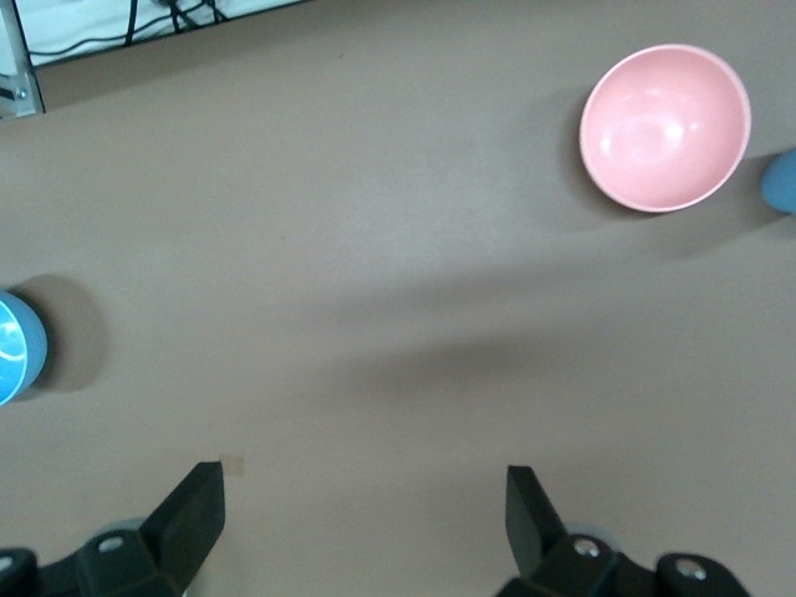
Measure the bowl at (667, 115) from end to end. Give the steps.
True span ≈ 13.5 cm
Edge pixels: (609, 71), (722, 184)
Span in pixels = √((722 − 609)² + (184 − 71)²) = 160 px
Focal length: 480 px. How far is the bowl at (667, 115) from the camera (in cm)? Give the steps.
Depth = focal length × true span ÷ span in pixels = 480 × 13.5 ÷ 160 = 40.5 cm
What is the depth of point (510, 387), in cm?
49.2
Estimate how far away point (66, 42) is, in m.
0.494
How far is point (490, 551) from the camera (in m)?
0.516
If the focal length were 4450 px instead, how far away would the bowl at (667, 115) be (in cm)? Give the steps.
Depth = focal length × true span ÷ span in pixels = 4450 × 13.5 ÷ 160 = 375.5 cm
